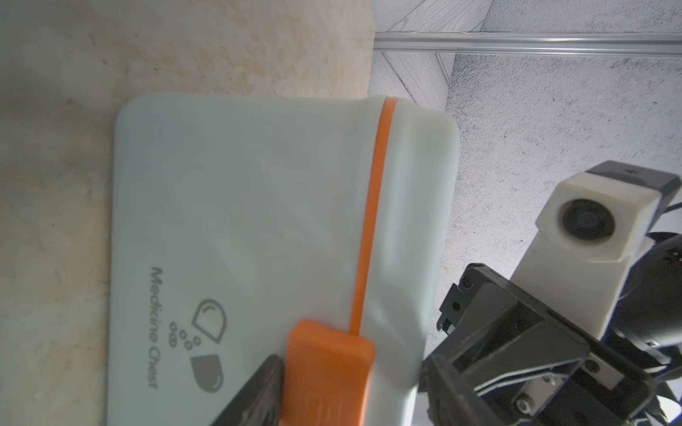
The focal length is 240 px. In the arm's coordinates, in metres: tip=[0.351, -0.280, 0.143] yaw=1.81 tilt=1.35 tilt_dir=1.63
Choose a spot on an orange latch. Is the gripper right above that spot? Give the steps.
Orange latch: at (329, 371)
Where the gripper would land: (183, 316)
Gap right in the image ~ -0.013 m (as if seen from straight overhead; perspective puts the point's pixel right of the landing spot)
Gap up in the image ~ 0.014 m (as if seen from straight overhead; perspective puts the point's pixel below the landing spot)
Image right, in the arm's axes = (cos(yaw), sin(yaw)) = (cos(1.81), sin(1.81)) = (-0.237, 0.972)
Image up, in the arm's axes = (-sin(yaw), cos(yaw)) = (-0.972, -0.237)
Move = gap right * image right + gap up * image up = -0.013 * (-0.237, 0.972) + 0.014 * (-0.972, -0.237) = (-0.011, -0.016) m
Target = tip + move = (0.351, -0.280) + (-0.011, -0.016) = (0.340, -0.296) m
Distance to move = sqrt((-0.011)**2 + (-0.016)**2) = 0.019 m
Lined up (within 0.02 m)? 0.019 < 0.02, so yes
